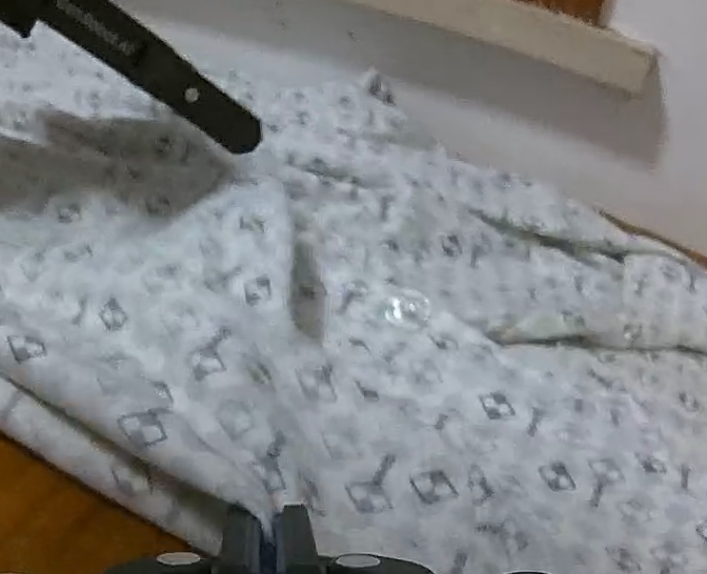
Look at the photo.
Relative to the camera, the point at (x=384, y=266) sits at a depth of 331 millimetres.
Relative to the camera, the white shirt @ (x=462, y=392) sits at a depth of 265 millimetres.
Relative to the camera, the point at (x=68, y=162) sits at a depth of 357 millimetres.
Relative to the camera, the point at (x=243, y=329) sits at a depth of 256 millimetres.
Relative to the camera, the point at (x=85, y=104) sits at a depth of 426 millimetres.
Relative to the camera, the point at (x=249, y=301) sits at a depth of 274 millimetres.
